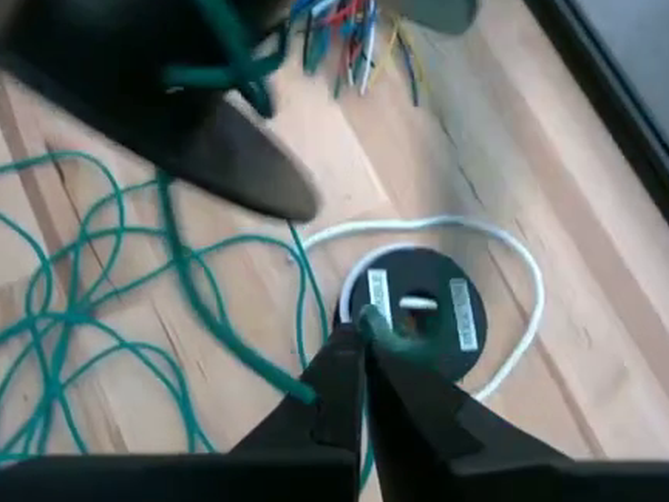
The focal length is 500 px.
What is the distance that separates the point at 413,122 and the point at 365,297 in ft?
0.440

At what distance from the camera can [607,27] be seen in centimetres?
162.2

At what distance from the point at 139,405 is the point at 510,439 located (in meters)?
0.196

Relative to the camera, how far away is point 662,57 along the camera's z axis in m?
1.642

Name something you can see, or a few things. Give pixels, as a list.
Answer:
- teal wire (53, 317)

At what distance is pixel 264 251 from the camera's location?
0.258m

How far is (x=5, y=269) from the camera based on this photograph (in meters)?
0.221

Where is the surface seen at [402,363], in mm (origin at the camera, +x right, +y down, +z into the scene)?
(12, 19, 85)

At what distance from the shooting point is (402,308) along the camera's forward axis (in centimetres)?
23.4

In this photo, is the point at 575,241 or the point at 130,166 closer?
the point at 130,166

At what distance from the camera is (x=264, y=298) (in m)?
0.250

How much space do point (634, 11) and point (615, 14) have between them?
85mm

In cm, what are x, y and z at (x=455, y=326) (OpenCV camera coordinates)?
(5.7, 3.6, 23.7)

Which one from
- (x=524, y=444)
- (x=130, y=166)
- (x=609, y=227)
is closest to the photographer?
(x=524, y=444)

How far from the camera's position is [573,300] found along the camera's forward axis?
0.303m

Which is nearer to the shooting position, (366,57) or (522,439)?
(522,439)

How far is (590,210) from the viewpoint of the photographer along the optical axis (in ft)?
1.081
